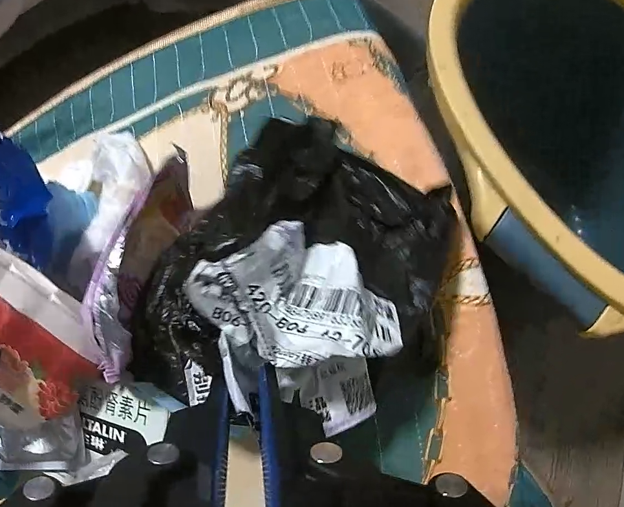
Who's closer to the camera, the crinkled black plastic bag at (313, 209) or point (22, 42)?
The crinkled black plastic bag at (313, 209) is closer.
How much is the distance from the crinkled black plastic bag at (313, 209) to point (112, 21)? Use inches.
Estimated: 30.5 inches.
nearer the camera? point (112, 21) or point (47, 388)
The closer one is point (47, 388).
